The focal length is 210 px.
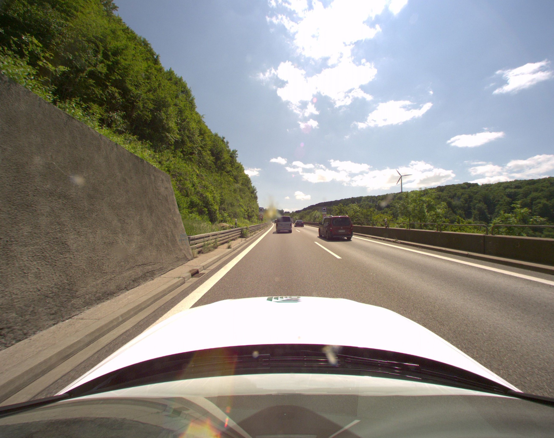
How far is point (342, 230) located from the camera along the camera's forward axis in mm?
14345

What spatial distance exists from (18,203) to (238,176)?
45.2m

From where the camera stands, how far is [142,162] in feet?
19.4

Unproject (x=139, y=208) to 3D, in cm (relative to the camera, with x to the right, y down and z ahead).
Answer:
(-360, -23, 528)

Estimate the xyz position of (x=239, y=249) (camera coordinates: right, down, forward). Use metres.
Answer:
(-2.11, 1.62, 10.62)

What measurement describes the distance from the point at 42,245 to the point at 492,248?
1215 cm

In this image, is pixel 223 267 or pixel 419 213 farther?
pixel 419 213

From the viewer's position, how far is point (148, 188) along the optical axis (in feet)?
19.3

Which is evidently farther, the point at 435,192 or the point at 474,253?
the point at 435,192

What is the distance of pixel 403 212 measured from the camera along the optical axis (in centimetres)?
2463

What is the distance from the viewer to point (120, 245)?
4340 mm

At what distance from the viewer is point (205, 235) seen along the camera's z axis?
893 centimetres

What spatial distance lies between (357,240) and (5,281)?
15.0 meters

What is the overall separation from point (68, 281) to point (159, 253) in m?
2.39

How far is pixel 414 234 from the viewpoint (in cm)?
1210

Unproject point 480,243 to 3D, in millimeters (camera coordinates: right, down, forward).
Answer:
(7782, 975, 8087)

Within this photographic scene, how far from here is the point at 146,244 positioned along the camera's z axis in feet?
17.0

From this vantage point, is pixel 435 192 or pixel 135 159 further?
pixel 435 192

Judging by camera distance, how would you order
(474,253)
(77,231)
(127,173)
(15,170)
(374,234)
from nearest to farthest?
(15,170), (77,231), (127,173), (474,253), (374,234)

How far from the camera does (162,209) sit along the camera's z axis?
6374 millimetres

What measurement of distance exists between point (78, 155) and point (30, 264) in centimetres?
219

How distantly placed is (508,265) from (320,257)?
19.1ft

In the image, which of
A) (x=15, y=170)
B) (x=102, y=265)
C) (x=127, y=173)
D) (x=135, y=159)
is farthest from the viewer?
(x=135, y=159)
